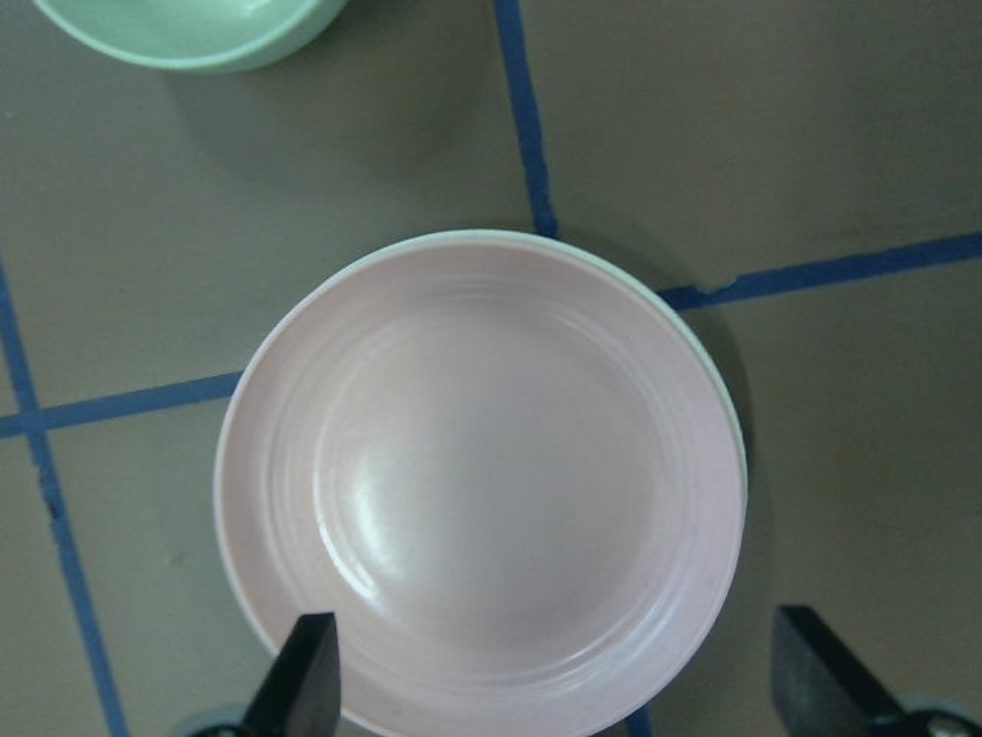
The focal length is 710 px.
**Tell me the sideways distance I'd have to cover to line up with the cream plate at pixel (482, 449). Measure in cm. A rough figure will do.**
left 2 centimeters

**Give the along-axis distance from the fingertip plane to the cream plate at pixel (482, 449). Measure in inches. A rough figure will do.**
approx. 6 inches

